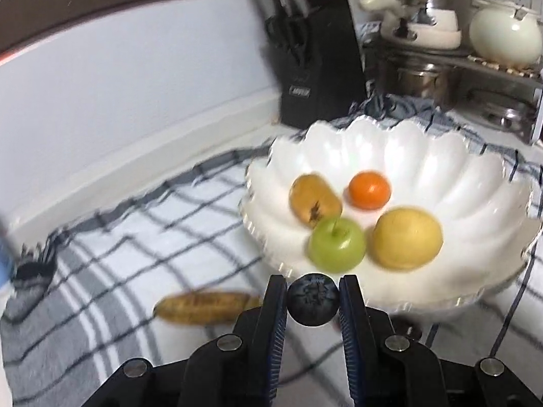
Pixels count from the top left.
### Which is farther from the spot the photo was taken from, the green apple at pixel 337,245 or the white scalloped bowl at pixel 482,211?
The white scalloped bowl lies farther out.

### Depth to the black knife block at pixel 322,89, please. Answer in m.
I'd say 0.484 metres.

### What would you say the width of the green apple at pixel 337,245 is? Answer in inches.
Roughly 1.9 inches.

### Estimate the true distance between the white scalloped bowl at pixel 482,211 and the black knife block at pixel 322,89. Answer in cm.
31.0 centimetres

